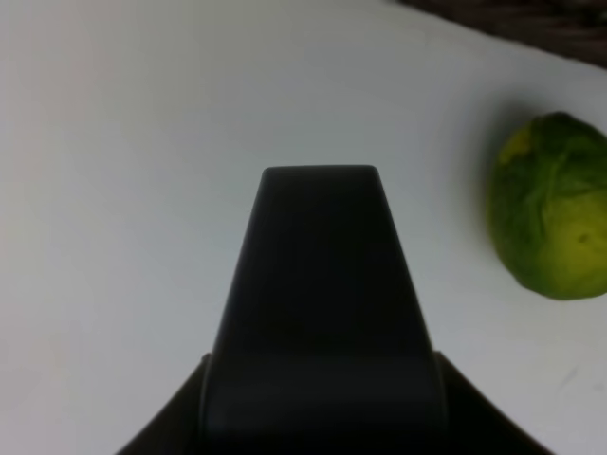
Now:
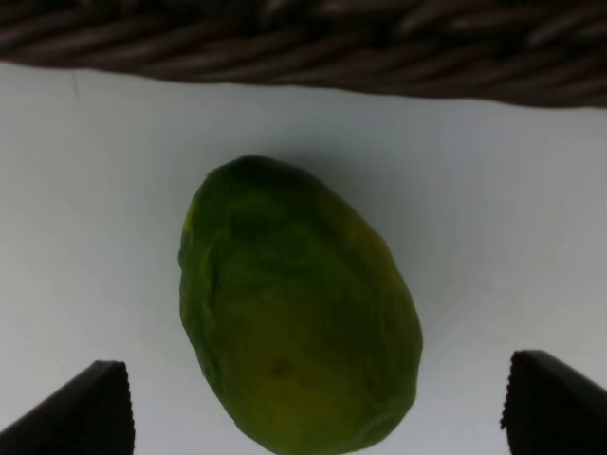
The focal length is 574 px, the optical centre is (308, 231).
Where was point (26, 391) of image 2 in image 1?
hidden
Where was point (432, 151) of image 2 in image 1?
out of view
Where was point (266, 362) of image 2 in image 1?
[577, 234]
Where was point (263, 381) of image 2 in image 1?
[571, 244]
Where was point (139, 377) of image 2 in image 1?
[421, 244]
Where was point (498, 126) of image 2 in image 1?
out of view
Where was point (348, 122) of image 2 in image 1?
[585, 105]
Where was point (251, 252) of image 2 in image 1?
[581, 172]
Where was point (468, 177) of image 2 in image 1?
out of view
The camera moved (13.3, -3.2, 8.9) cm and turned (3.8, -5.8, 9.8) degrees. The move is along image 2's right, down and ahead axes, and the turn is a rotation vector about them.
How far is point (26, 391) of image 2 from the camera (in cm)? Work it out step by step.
Same point in image 1: hidden, so can't triangulate
Depth ≈ 17.4 cm
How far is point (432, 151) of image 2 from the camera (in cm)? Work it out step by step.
Same point in image 1: out of view, so can't triangulate
Depth ≈ 17.4 cm
